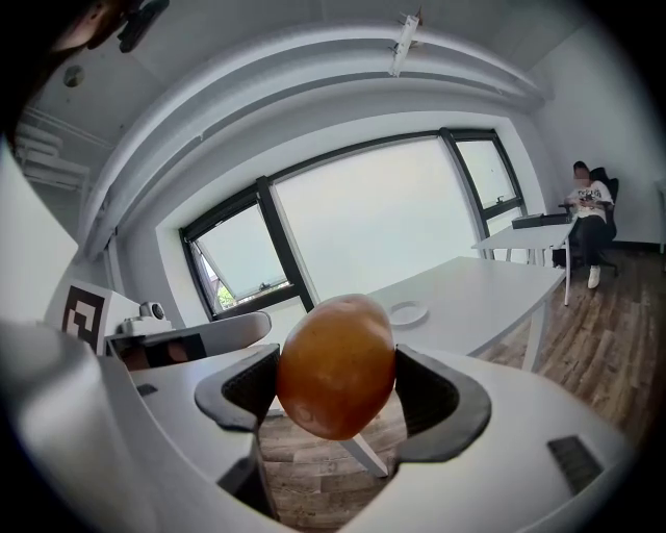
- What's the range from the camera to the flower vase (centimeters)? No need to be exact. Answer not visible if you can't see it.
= not visible
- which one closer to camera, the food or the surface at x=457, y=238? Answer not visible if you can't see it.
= food
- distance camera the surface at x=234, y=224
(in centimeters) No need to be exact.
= 115
